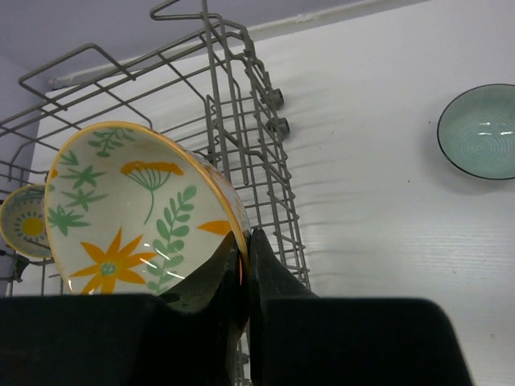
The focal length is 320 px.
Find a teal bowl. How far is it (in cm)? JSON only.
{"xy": [476, 125], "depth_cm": 37.3}
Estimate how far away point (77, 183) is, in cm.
16.3
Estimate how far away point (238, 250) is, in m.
0.117
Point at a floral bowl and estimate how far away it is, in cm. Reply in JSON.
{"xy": [22, 217], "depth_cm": 50.9}
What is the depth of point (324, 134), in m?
0.463
